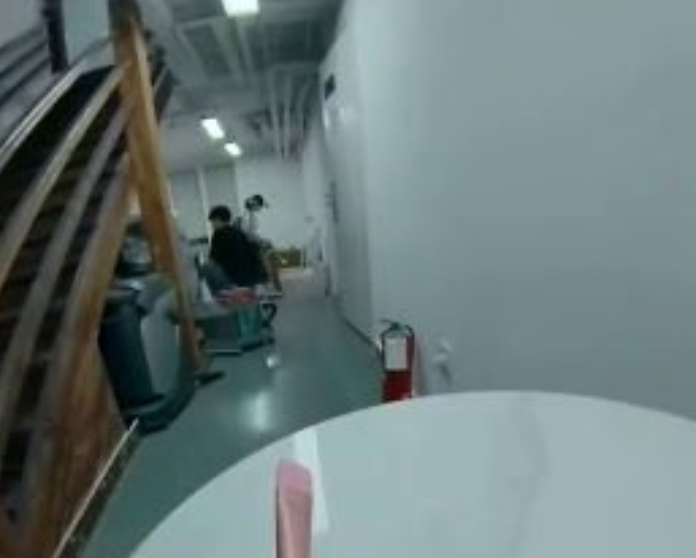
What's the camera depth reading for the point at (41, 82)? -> 3.89 m
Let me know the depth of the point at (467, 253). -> 1.27 m
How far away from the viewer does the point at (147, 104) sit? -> 2.42 m
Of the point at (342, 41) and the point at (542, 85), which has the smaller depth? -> The point at (542, 85)
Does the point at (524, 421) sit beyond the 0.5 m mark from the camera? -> No
